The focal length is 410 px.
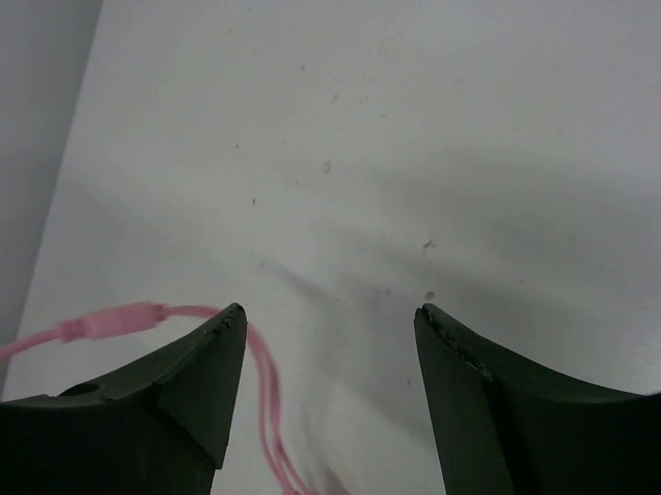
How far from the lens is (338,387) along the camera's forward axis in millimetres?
238

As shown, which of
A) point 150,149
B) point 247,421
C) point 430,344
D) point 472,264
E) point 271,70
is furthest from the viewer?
point 150,149

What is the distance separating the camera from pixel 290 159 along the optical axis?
284 millimetres

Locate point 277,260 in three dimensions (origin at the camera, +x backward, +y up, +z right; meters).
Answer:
(-0.280, -0.007, -0.040)

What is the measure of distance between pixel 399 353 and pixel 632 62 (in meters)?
0.169

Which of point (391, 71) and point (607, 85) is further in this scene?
point (391, 71)

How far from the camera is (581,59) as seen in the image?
0.180m

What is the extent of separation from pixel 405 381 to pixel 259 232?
147mm

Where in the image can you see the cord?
(114, 321)

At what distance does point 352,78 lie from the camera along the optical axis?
0.259m

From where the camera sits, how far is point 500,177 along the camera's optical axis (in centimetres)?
19.6

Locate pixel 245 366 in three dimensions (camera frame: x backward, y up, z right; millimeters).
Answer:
(-288, -83, -64)

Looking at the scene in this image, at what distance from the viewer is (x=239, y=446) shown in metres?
0.283

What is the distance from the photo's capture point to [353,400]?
23.1cm

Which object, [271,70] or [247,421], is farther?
[271,70]

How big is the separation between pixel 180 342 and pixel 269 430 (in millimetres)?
188

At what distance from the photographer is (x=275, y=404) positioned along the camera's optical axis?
266mm

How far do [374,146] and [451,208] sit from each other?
0.210ft
